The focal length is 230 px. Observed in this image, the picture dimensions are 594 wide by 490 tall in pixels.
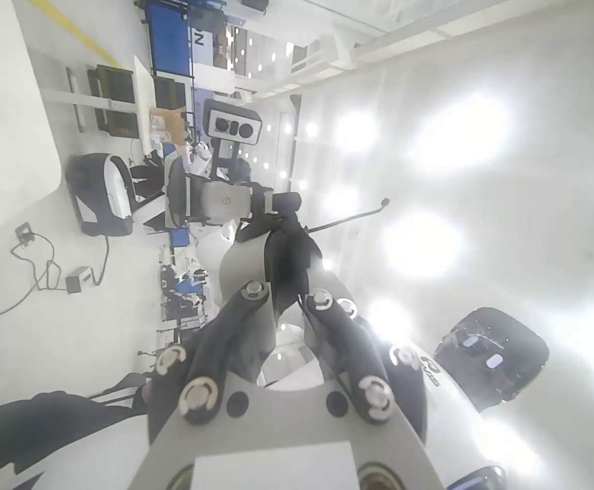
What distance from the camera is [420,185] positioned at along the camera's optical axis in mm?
4220

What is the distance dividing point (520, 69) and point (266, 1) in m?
4.14

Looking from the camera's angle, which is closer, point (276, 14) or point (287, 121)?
point (276, 14)

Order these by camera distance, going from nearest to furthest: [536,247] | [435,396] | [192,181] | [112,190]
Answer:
1. [192,181]
2. [435,396]
3. [112,190]
4. [536,247]

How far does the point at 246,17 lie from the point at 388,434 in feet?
19.17

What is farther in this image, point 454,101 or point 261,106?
point 261,106

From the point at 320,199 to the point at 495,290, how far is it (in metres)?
3.80

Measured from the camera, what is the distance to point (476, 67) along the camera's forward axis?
11.681 ft

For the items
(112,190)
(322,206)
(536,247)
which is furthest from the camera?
(322,206)

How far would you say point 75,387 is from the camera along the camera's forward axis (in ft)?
5.56

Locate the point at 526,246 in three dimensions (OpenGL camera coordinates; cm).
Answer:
(322.1, -0.3, -329.6)

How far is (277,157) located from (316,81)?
2078 mm

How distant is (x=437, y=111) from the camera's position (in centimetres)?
396.8

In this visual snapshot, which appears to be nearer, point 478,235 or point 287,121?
point 478,235

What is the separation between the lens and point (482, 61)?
3498 millimetres

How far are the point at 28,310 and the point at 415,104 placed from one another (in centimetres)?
555.3

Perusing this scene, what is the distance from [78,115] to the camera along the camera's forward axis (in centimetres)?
188.8

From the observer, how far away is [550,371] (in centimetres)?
328.3

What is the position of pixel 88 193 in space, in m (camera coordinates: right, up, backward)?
(-1.654, 0.417, -1.804)

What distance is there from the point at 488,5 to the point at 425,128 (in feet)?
5.32

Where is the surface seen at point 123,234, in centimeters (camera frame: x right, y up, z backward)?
(-164.4, 11.0, -216.1)

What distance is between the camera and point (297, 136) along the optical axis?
246.79 inches

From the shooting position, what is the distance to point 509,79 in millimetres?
3293
